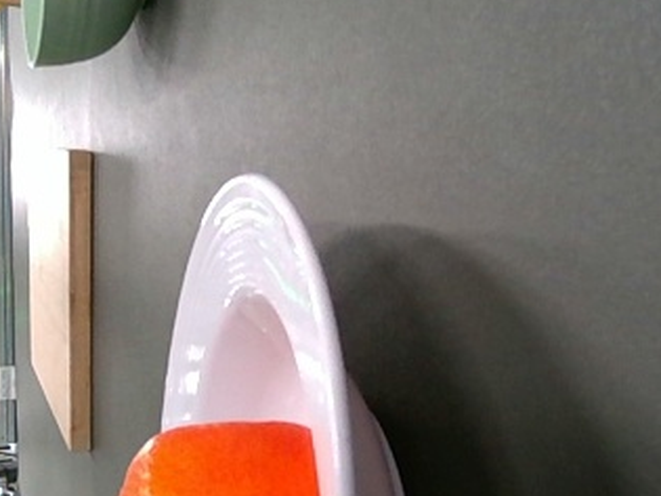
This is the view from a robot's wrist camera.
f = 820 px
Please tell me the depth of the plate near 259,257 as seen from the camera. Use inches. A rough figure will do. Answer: Approximately 8 inches.
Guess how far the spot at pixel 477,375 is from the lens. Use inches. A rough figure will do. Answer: Looks like 7 inches.
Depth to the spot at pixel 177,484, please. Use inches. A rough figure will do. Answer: Looks like 7 inches.
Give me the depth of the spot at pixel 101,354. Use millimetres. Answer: That's 608 millimetres.
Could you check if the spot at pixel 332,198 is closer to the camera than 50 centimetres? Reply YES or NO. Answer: YES
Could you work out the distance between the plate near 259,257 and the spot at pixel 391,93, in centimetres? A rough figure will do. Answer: It comes to 6 centimetres.
